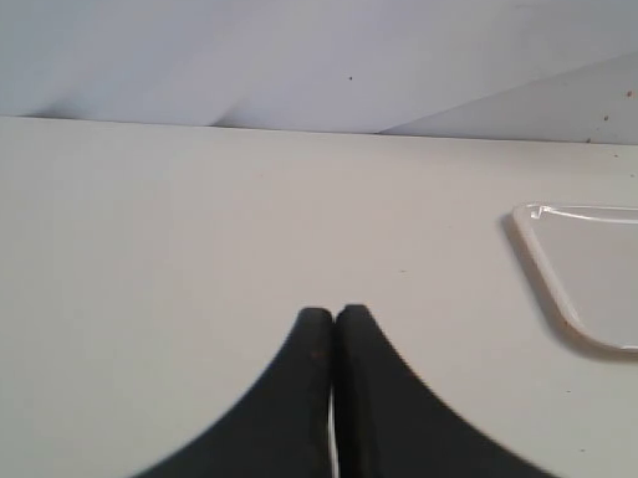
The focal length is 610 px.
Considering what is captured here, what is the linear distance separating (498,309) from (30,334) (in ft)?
1.02

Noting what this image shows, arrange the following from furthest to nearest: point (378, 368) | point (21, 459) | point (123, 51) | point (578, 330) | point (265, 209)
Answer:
point (123, 51), point (265, 209), point (578, 330), point (21, 459), point (378, 368)

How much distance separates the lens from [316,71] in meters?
0.66

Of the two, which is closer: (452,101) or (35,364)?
(35,364)

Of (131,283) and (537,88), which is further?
(537,88)

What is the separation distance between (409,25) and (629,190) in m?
0.28

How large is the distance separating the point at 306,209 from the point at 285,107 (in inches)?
7.54

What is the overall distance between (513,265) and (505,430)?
16.8 centimetres

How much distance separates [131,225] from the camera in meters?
0.51

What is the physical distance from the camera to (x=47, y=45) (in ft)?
2.13

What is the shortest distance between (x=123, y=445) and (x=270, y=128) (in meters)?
0.44

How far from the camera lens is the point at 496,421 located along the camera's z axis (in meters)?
0.35

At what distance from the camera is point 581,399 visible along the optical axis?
36.6 centimetres

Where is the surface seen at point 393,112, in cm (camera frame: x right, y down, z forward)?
(8.5, -14.5, 69.1)

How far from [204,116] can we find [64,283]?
1.015 ft

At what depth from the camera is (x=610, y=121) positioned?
0.70 meters

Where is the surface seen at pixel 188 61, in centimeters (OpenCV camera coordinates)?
(-14.1, -19.2, 65.8)

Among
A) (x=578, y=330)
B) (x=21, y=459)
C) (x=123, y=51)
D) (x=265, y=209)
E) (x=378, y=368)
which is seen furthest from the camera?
(x=123, y=51)

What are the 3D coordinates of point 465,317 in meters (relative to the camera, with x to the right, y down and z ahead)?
(0.102, 0.054, 0.426)

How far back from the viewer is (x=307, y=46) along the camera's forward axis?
64.8 cm

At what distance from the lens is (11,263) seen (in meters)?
0.46

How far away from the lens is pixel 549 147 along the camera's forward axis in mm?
680

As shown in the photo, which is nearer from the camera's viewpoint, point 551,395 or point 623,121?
point 551,395
